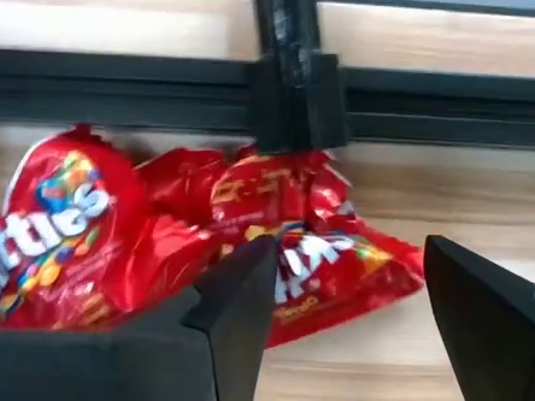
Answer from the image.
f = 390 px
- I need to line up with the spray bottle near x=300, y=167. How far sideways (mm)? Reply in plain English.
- I'd need a view that shows the spray bottle, and this one doesn't.
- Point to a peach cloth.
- I can't answer that: there isn't a peach cloth in the photo.
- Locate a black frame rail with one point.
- x=292, y=88
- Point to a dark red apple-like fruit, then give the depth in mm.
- There isn't a dark red apple-like fruit in this view.
